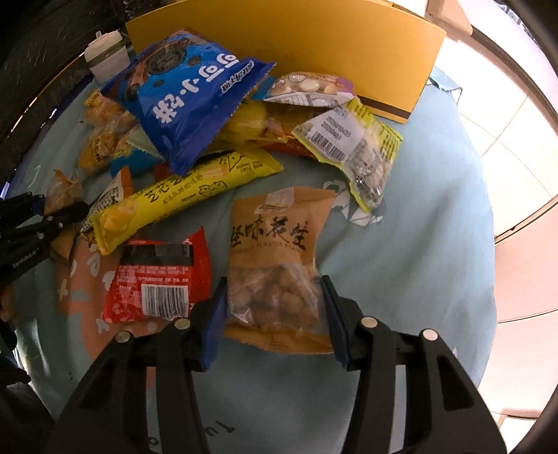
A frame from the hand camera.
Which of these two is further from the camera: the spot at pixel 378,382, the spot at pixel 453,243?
The spot at pixel 453,243.
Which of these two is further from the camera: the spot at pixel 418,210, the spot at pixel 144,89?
The spot at pixel 418,210.
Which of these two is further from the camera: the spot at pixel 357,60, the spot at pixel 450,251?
The spot at pixel 357,60.
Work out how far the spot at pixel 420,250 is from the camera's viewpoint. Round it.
Roughly 0.09 m.
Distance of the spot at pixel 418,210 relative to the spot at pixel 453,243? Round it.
Roughly 0.03 m.
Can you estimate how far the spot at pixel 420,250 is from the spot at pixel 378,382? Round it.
Roughly 0.08 m.
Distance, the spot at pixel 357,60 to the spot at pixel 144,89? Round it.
Roughly 0.15 m.
